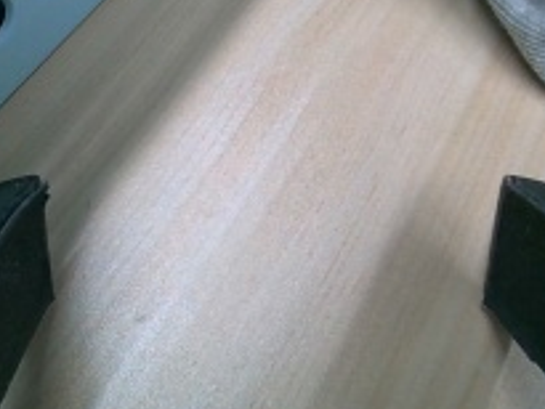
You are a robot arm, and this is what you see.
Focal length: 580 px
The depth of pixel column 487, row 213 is 11.7 cm.
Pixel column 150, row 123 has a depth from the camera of 11.8 cm.
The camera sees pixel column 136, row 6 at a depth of 13.1 cm.
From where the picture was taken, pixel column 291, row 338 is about 10.3 cm away.
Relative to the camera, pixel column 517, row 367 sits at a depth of 10.6 cm.
